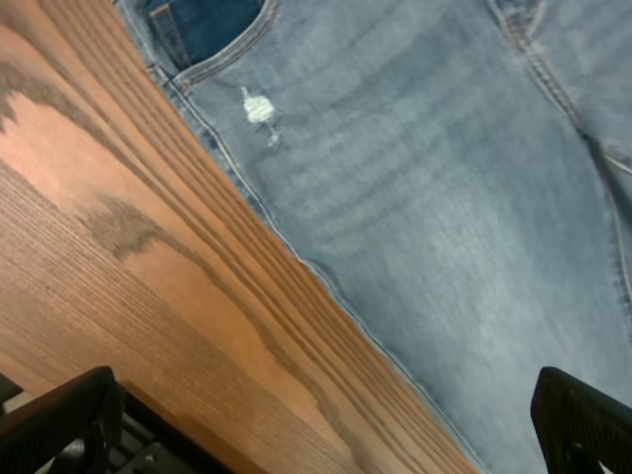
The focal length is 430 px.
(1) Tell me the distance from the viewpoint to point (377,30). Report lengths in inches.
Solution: 11 inches
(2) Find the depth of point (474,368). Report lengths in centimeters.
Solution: 36 centimeters
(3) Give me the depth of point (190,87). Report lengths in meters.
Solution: 0.29 meters
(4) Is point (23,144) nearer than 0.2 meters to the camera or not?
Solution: Nope
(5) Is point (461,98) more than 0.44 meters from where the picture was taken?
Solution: Nope
